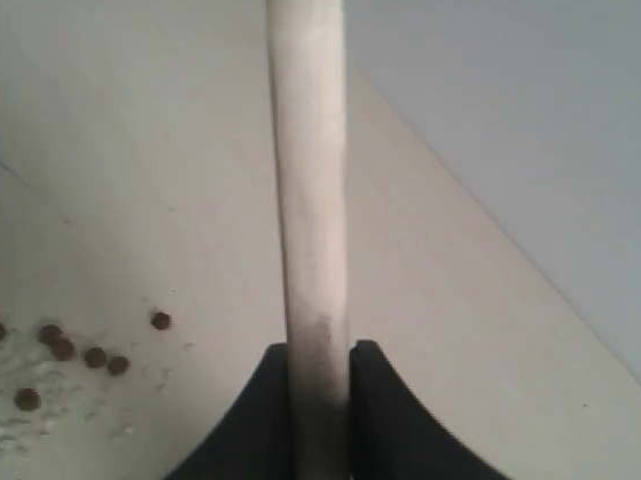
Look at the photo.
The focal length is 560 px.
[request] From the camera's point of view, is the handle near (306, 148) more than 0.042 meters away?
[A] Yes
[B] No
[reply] [A]
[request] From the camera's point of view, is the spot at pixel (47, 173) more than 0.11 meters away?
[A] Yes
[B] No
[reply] [A]
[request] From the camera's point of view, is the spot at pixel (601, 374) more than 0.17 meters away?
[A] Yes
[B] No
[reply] [A]
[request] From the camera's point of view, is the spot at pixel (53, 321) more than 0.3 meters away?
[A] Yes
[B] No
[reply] [B]
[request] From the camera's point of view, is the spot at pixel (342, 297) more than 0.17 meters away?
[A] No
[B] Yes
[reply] [A]
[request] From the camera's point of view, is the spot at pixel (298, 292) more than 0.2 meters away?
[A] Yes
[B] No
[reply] [B]
